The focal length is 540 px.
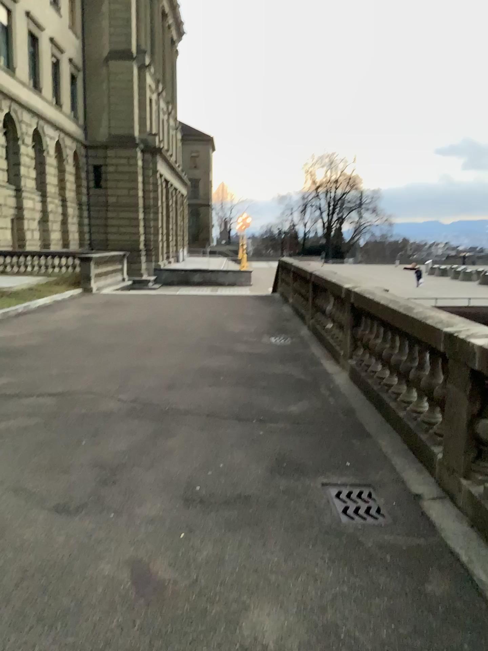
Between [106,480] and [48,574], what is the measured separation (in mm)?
968

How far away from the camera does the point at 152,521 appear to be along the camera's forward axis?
3006mm

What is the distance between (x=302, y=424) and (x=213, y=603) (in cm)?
239

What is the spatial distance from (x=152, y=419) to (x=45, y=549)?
1925 mm

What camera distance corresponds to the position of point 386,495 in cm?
350

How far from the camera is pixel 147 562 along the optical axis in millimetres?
2637

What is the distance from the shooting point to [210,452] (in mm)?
3998

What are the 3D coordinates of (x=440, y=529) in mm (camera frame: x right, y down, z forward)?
(1126, 1205, 3098)

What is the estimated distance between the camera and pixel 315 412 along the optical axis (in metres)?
4.98

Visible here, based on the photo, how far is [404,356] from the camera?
459 cm

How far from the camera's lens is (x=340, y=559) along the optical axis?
2773 mm

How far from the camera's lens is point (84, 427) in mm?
4309

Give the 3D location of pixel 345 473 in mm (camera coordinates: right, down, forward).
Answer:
(724, 1089, 3814)

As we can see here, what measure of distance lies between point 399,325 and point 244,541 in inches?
97.7

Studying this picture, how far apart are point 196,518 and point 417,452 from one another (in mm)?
1916

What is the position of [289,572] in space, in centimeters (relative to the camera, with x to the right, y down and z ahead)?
(23, 124, 264)

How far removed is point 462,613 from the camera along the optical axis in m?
2.40
